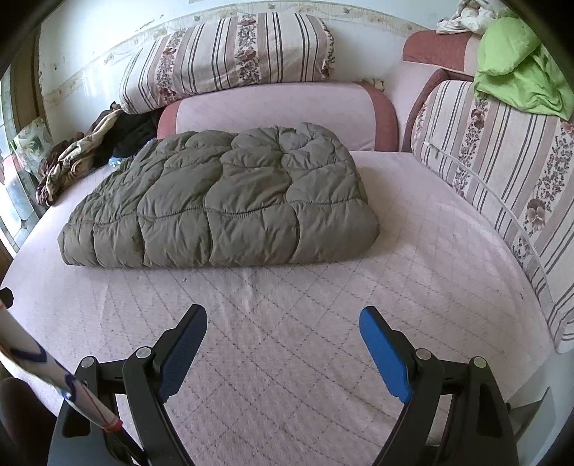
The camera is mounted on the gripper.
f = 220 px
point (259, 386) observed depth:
17.6 cm
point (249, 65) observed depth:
48.9 cm
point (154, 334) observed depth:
21.0 cm
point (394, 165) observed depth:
52.7 cm
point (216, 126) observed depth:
56.5 cm
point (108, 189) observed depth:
27.8 cm
